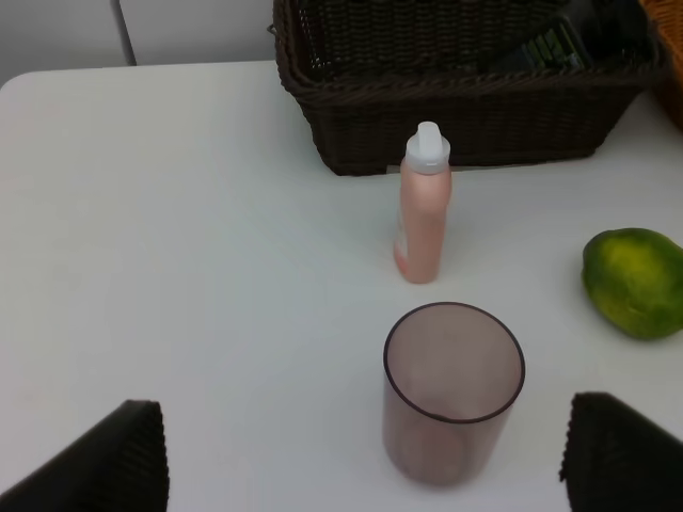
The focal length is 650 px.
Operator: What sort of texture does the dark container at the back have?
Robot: A woven, wicker-like texture
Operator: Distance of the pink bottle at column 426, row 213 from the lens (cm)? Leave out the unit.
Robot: 41.9
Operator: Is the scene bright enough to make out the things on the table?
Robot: Yes, the lighting is bright enough to see the objects on the table clearly.
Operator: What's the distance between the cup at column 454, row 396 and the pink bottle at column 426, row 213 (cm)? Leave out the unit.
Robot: 11.6
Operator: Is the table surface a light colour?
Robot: Yes, the table surface is a pale white.
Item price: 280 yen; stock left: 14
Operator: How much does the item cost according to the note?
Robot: The item costs 280 yen.
